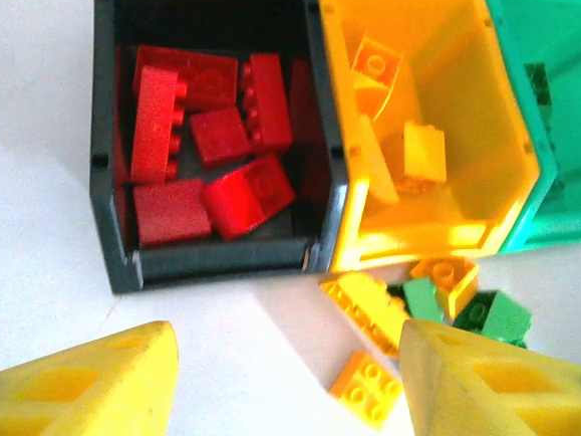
Question: Width across the red lego near (x=244, y=199), please.
Answer: I'd say 0.032 metres.

Question: Which is closest to the camera between the green container near (x=549, y=29) and the red lego near (x=244, y=199)?
Answer: Looks like the red lego.

Question: Please report the distance between the lens and the yellow lego near (x=364, y=388).
Answer: I'd estimate 0.229 metres.

